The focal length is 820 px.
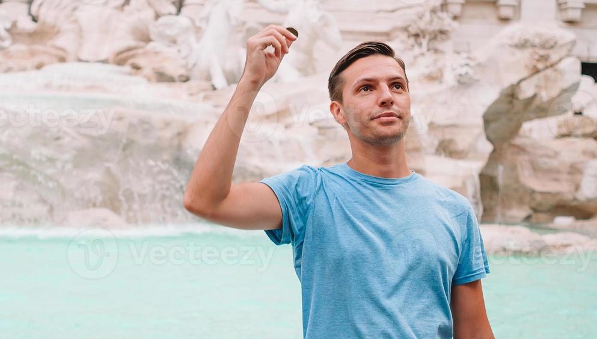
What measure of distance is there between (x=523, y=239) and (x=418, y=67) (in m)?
3.66

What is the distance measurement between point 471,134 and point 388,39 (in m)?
5.67

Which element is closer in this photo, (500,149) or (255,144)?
(255,144)

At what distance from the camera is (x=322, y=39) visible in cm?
1141

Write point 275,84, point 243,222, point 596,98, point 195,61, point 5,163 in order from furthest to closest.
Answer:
point 596,98 > point 195,61 > point 275,84 > point 5,163 > point 243,222

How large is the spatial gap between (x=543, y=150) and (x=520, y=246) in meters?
4.46

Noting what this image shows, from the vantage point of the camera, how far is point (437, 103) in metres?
9.79

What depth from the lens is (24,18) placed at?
46.0 feet

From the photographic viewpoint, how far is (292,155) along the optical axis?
27.8 ft

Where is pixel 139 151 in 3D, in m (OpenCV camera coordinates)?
(-1.68, -0.19, 8.59)

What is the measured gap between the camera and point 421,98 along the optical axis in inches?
384

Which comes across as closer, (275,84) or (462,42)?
(275,84)

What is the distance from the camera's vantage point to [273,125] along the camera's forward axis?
892cm

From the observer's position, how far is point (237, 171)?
8.18m

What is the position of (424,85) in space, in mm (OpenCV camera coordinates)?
(1507, -1025, 10121)

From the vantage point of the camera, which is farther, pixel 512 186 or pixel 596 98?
pixel 596 98

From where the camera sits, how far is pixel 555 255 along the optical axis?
751 cm

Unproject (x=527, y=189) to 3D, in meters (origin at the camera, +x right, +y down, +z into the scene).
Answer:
(3.05, 0.26, 11.46)

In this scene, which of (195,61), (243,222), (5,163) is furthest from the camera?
(195,61)

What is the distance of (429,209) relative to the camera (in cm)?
171

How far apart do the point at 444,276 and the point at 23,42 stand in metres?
13.5

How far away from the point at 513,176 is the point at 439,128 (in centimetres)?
246

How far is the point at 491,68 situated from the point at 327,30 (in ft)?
7.52
